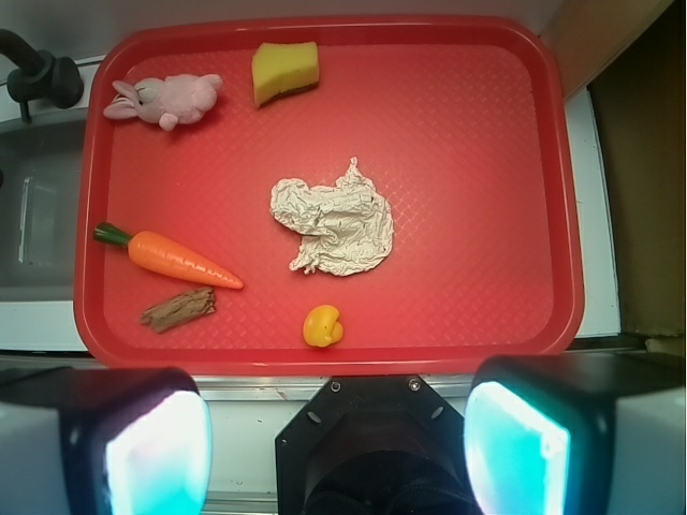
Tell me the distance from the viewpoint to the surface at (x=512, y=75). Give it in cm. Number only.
30.0
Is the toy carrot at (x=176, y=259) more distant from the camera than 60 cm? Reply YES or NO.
NO.
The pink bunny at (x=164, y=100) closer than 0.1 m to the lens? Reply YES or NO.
NO.
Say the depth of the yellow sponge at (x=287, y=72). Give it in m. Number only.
0.283
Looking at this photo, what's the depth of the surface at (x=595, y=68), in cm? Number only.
24.8
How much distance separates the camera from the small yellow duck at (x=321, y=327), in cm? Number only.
26.4
